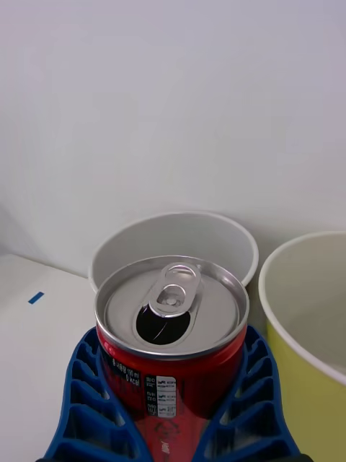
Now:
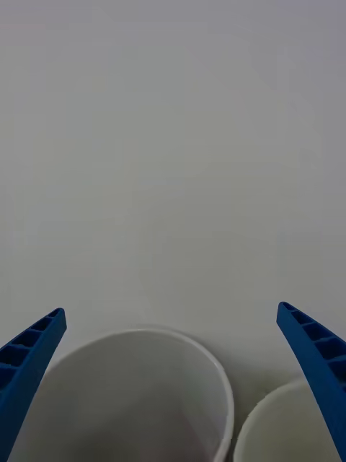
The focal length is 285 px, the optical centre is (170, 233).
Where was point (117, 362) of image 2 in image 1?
[160, 240]
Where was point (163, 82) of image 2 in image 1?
out of view
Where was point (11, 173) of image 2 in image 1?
[48, 86]
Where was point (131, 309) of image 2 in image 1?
[167, 201]
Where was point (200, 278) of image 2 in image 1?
[226, 164]
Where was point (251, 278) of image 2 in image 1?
[272, 159]
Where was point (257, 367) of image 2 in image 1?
[275, 237]
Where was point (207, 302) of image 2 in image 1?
[233, 185]
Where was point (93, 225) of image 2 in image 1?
[129, 128]
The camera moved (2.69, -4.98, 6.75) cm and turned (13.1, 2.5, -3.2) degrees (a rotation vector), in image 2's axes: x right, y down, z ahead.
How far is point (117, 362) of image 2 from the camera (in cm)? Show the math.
Same point in image 1: (160, 240)
Lens distortion: small
With the camera's turn undone = (160, 240) rotated by (-13.1, -2.5, 3.2) degrees = (145, 306)
Disparity in y = 306 - 362 = -56 px
Pixels from centre = 306 - 233 = 73 px
Depth = (focal length * move down - pixels from centre * move ahead) / disparity = (285 * (-4.98) - 73 * 6.75) / (-56) = (-1419.3 - 492.75) / (-56) = -1912.05 / (-56) = 34.1 cm
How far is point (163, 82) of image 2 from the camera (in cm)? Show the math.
Same point in image 1: out of view, so can't triangulate
Depth by eye ~ 31.0 cm
